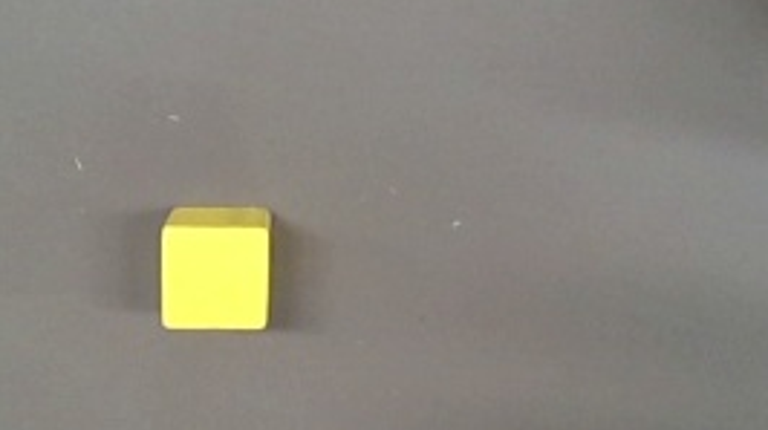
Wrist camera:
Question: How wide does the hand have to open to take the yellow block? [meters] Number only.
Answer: 0.052

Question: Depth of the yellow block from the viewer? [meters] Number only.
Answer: 0.521

